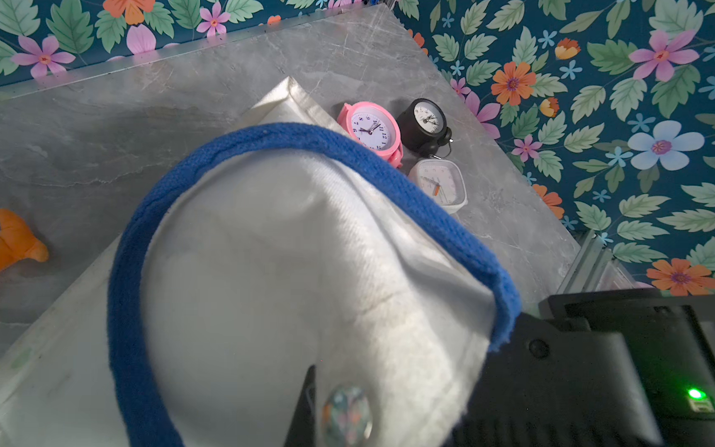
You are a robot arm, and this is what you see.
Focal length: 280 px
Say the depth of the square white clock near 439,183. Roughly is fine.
51 centimetres
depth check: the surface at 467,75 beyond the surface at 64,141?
yes
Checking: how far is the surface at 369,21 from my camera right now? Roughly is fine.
66 centimetres
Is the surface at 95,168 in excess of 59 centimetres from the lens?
no
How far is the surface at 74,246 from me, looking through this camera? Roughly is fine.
29 centimetres
